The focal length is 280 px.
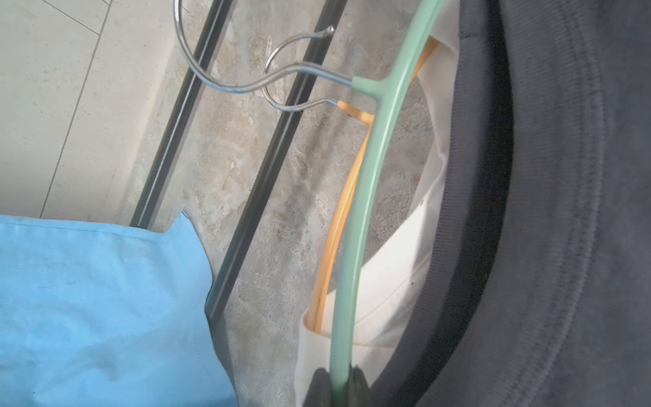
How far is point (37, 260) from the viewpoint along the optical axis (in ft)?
0.879

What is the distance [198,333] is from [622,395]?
290mm

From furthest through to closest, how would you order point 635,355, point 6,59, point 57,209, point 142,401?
point 57,209, point 6,59, point 142,401, point 635,355

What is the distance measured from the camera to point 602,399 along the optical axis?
0.071m

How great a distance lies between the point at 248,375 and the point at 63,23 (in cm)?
42.1

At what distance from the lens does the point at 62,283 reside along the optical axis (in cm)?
27.5

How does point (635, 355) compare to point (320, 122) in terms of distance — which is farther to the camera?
point (320, 122)

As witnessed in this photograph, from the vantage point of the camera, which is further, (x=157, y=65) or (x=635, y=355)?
(x=157, y=65)

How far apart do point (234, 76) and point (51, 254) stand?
9.90 inches

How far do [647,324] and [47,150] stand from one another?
528mm

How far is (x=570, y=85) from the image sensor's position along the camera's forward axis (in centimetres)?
7.7

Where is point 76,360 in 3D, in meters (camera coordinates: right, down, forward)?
(-0.220, 0.131, 0.258)

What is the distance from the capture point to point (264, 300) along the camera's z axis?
0.291 metres

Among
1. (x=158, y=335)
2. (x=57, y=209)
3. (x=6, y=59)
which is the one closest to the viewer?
(x=158, y=335)

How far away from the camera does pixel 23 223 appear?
10.56 inches

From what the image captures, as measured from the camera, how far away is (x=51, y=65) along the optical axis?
34.9cm

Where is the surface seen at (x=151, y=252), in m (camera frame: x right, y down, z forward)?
(-0.199, 0.053, 0.336)

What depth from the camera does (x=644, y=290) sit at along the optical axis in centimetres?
7.1

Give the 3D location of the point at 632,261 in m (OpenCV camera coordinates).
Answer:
(0.084, 0.015, 0.073)

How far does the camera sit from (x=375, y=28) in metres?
0.285

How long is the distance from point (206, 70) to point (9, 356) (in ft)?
1.034

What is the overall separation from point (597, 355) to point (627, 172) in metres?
0.048

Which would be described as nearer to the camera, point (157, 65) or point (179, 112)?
point (179, 112)
